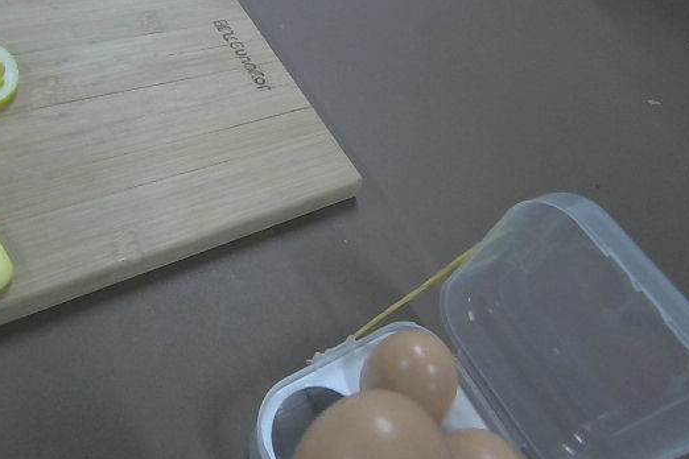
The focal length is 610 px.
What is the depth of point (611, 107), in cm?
51.8
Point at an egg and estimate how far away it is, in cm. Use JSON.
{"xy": [411, 363], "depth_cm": 26.0}
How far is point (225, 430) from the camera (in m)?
0.277
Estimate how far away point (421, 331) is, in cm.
27.4
